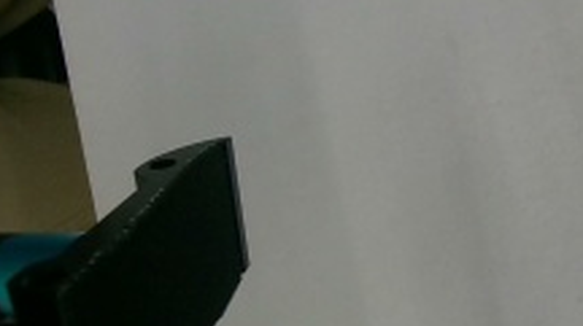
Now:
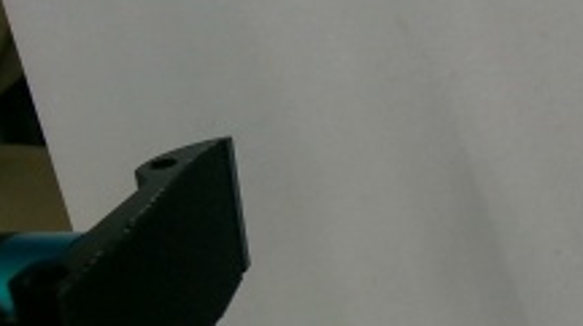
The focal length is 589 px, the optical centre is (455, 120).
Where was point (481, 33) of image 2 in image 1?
[532, 64]
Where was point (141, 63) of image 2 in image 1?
[180, 48]
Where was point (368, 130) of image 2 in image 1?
[405, 150]
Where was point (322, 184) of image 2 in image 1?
[352, 199]
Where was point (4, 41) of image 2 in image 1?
out of view
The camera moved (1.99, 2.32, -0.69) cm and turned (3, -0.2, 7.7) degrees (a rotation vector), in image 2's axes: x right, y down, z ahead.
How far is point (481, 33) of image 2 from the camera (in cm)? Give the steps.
Match in image 1: (532, 64)
Lens distortion: small
Corrected for the turn = (532, 64) rotated by (-3, 0.2, -7.7) degrees = (528, 85)
Disparity in y = 85 - 33 = 52 px
Pixels from centre = 85 - 120 = -35 px
Depth = (focal length * move down - pixels from centre * move ahead) / disparity = (589 * 2.32 - (-35) * (-0.69)) / 52 = (1366.48 - 24.15) / 52 = 1342.33 / 52 = 25.8 cm
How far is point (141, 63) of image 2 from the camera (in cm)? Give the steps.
Match in image 1: (180, 48)
Lens distortion: small
Corrected for the turn = (180, 48) rotated by (-3, 0.2, -7.7) degrees = (178, 116)
Disparity in y = 116 - 63 = 53 px
Pixels from centre = 116 - 120 = -4 px
Depth = (focal length * move down - pixels from centre * move ahead) / disparity = (589 * 2.32 - (-4) * (-0.69)) / 53 = (1366.48 - 2.76) / 53 = 1363.72 / 53 = 25.7 cm
